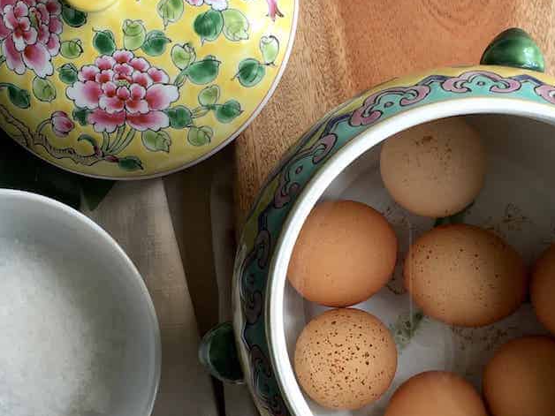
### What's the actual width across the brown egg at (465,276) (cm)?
4.8 cm

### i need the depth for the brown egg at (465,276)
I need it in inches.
26.2 in

